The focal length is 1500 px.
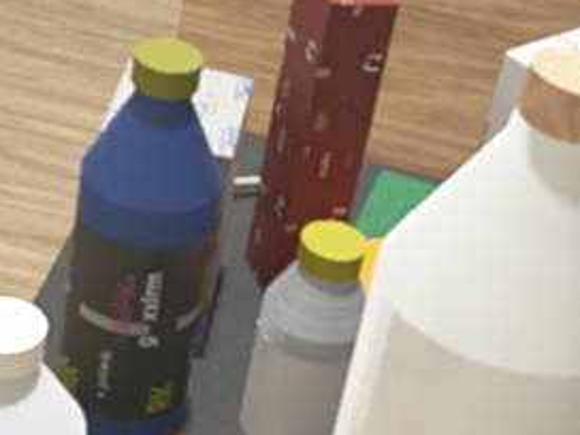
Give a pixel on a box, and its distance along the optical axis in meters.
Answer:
[320,107], 0.767 meters

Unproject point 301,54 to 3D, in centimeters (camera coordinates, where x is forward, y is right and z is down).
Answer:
(77.2, 0.6, -8.4)

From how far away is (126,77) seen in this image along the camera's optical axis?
76.7 centimetres

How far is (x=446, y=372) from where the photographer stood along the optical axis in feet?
1.467

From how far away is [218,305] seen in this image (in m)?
0.828

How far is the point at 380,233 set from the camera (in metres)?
0.863

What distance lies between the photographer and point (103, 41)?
2666 mm

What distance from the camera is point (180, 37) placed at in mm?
1156

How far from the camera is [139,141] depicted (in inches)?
25.43

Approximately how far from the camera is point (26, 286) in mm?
2049
